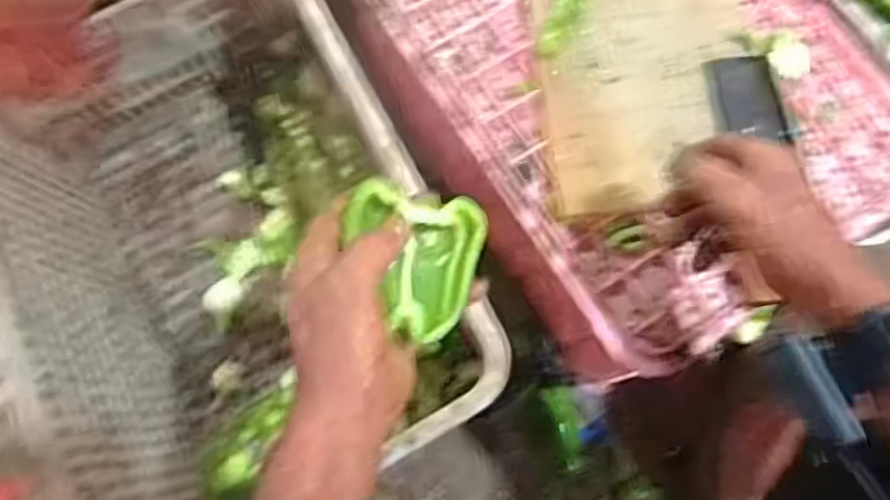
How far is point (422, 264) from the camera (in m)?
0.418
